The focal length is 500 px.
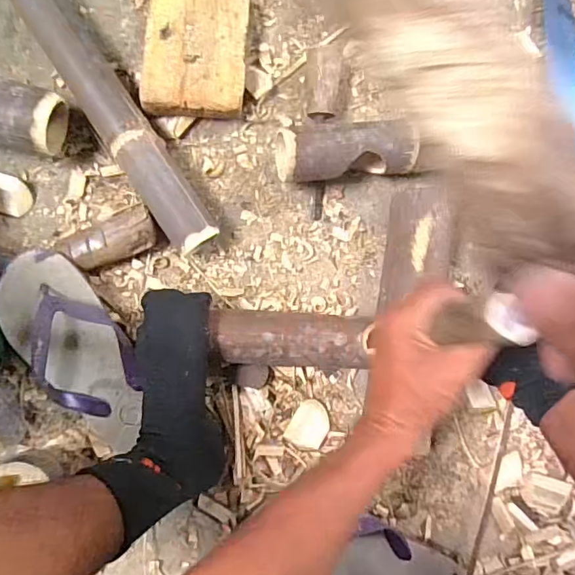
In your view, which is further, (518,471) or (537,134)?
(518,471)

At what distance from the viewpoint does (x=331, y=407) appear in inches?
23.97

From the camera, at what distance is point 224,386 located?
1.906 ft

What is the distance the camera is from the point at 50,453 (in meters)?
0.57

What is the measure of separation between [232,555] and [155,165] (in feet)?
1.27

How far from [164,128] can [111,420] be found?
13.42 inches

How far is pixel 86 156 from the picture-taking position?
1.874 feet

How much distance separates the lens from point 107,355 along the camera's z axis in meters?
0.56

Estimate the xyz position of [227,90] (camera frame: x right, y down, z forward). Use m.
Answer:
(-0.068, -0.223, 0.554)

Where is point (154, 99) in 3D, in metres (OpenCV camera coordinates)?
(-0.147, -0.209, 0.545)

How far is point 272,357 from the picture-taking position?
1.744 feet

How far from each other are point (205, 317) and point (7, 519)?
0.813 feet

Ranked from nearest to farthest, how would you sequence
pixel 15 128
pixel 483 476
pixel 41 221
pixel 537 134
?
pixel 537 134 → pixel 15 128 → pixel 41 221 → pixel 483 476

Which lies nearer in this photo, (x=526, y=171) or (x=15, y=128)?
(x=526, y=171)

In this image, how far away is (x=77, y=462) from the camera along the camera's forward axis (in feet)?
1.88

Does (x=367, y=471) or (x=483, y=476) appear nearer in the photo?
(x=367, y=471)

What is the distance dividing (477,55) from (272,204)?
1.527 feet

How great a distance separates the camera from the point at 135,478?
16.91 inches

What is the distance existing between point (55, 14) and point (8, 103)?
11.2 cm

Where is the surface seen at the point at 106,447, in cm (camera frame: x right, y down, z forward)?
(-20.4, 18.0, 56.3)

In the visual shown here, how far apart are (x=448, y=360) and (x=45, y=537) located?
12.09 inches

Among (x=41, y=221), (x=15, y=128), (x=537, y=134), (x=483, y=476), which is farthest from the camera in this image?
(x=483, y=476)

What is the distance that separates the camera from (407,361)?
38.0 cm
